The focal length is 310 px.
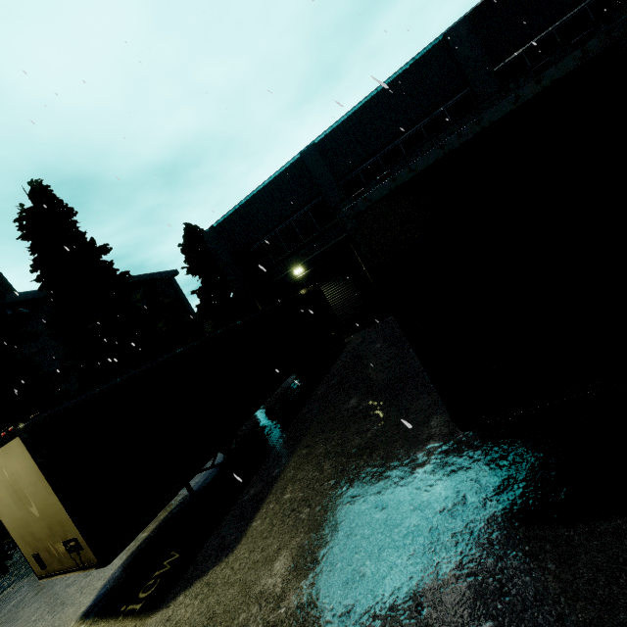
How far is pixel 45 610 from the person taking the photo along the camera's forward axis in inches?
272

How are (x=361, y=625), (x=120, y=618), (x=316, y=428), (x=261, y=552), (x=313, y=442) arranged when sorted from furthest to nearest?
(x=316, y=428), (x=313, y=442), (x=120, y=618), (x=261, y=552), (x=361, y=625)

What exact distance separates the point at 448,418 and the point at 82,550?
6202 millimetres

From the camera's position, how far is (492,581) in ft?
9.24

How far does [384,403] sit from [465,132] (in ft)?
20.1

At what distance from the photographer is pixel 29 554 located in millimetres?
5488

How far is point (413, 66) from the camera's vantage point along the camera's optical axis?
47.4 feet

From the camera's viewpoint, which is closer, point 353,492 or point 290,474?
point 353,492

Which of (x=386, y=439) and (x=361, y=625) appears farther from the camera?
(x=386, y=439)

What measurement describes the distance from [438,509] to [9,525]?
7166 mm

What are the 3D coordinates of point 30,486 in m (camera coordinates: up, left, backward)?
(-2.70, 4.41, -4.89)

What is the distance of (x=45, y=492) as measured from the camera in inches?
188

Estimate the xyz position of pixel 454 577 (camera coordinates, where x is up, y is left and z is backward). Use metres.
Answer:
(-2.54, -1.35, -3.02)

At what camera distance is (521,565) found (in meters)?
2.81

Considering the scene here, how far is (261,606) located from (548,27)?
20231 mm

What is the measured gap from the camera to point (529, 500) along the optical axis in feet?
10.9

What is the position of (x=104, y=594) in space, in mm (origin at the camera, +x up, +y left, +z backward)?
(-5571, 4152, -6223)

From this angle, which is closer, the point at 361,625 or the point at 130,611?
the point at 361,625

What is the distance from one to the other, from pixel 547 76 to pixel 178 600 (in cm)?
769

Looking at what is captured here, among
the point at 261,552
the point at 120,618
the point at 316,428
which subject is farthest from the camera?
the point at 316,428

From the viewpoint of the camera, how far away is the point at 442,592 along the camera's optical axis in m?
2.96

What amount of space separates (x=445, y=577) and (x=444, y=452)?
188cm

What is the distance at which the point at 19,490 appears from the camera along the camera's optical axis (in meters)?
5.05
